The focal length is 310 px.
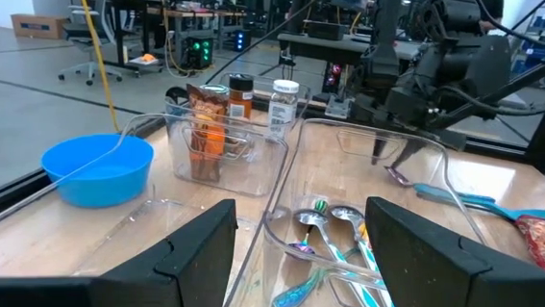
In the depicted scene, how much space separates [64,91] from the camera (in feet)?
8.933

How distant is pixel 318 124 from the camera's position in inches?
27.13

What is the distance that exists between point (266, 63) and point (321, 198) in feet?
11.183

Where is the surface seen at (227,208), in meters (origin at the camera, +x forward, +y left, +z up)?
(0.095, 0.014, -0.017)

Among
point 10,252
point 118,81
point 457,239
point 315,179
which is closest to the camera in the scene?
point 457,239

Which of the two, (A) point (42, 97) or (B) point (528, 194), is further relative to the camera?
(A) point (42, 97)

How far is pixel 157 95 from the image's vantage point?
292.3cm

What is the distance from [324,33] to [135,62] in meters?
2.989

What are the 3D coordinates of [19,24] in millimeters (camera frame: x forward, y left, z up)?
(3997, 3310, 1686)

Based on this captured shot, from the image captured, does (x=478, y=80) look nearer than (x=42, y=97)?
Yes

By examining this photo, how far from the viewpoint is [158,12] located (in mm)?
3428

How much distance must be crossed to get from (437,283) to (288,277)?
0.244 m

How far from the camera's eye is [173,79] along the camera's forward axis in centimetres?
351.6

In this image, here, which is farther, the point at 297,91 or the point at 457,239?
the point at 297,91

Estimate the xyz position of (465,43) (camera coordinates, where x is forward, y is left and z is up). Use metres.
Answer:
(0.409, -0.255, 0.145)

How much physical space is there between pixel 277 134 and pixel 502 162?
0.507 metres

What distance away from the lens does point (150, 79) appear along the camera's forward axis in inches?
135.30

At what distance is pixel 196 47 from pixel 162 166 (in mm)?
3726

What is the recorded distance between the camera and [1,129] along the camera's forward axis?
2.041 meters

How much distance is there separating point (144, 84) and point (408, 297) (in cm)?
354.9

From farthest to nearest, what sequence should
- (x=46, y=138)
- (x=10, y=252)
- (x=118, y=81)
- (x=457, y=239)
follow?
1. (x=118, y=81)
2. (x=46, y=138)
3. (x=10, y=252)
4. (x=457, y=239)

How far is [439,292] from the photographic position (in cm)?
6.7

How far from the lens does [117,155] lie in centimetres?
41.0
